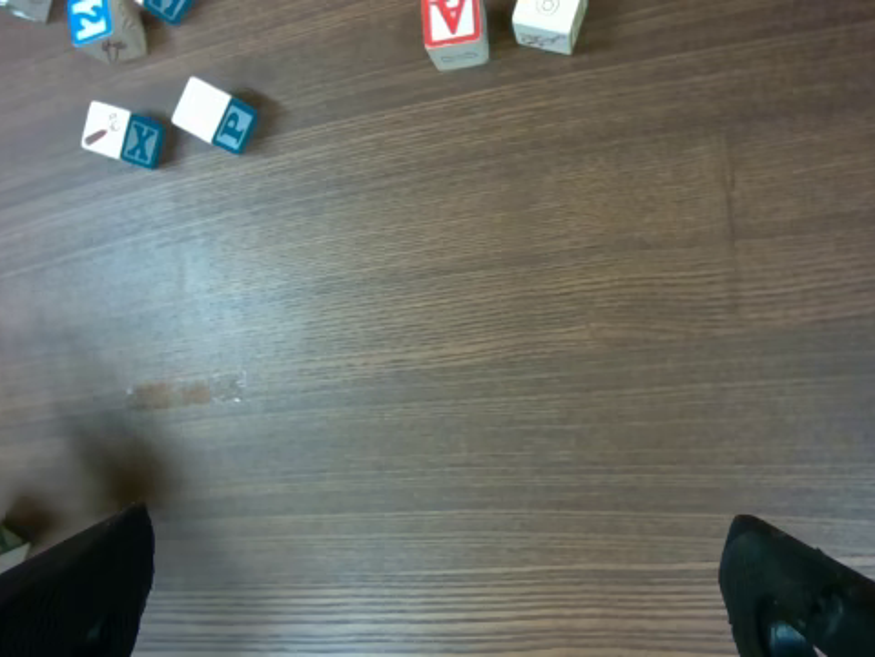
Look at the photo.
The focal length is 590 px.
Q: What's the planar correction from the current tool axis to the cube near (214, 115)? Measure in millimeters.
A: You'd move 130 millimeters left and 41 millimeters up.
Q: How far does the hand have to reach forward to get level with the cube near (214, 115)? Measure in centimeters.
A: The cube near (214, 115): 29 centimeters.
